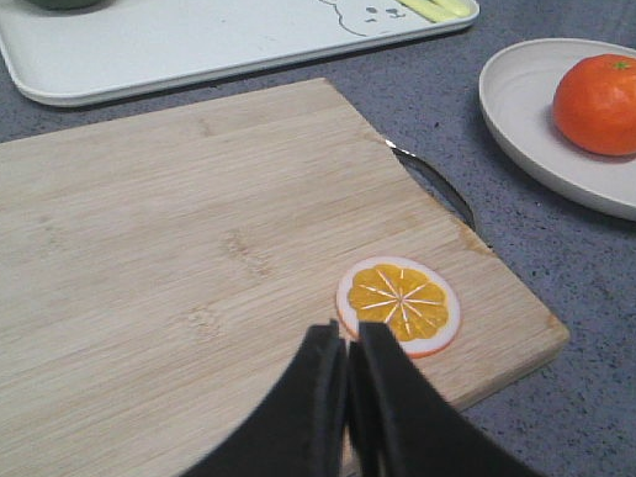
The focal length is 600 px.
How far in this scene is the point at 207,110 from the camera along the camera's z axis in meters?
0.381

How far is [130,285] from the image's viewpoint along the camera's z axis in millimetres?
282

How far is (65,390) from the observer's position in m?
0.244

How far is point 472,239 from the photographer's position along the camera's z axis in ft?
1.052

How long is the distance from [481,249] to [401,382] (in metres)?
0.234

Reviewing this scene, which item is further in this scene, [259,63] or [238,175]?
[259,63]

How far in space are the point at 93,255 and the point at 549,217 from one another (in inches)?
10.17

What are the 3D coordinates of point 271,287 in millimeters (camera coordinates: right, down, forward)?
(-22, 23, 288)

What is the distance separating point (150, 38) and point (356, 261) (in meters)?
0.263

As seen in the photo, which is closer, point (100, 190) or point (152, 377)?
point (152, 377)

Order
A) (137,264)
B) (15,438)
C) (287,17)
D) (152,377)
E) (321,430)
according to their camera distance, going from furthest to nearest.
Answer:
(287,17)
(137,264)
(152,377)
(15,438)
(321,430)

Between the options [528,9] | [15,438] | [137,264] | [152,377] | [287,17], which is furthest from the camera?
[528,9]

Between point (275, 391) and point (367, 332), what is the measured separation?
2.9 cm

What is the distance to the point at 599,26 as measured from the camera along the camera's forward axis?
557 millimetres

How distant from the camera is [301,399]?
90 mm

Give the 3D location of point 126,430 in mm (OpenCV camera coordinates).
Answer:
(-72, 72, 235)

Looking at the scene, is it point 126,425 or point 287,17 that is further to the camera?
point 287,17

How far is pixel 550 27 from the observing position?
1.787ft

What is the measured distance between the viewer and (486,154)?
0.404 m

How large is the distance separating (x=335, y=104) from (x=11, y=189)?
196mm

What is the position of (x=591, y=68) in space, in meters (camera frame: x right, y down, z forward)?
(0.179, -0.112, 0.388)

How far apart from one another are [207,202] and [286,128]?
0.266ft

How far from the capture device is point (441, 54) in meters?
0.491
